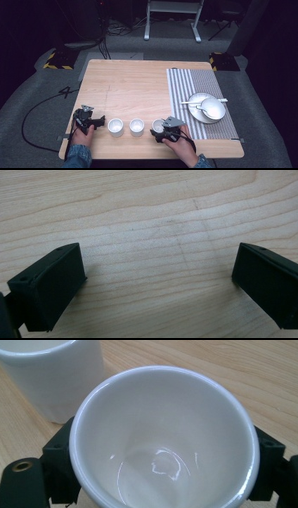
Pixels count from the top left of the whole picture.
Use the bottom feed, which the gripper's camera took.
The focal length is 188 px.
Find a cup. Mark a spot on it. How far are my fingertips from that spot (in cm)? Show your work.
Where the fingertips would meet: at (153, 421), depth: about 11.2 cm
Cup: at (163, 440), depth: about 10.6 cm
Ahead = object depth - fingertip depth = 10.6 - 11.2 = -0.6 cm
Right of the fingertips: about 0.5 cm
Down from the fingertips: about 1.0 cm
Straight-line distance = sqrt(ahead^2 + right^2 + down^2) = sqrt((-0.6)^2 + 0.5^2 + 1.0^2) = 1.3 cm
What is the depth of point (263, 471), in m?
0.070
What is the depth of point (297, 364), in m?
0.187
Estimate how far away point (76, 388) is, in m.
0.119
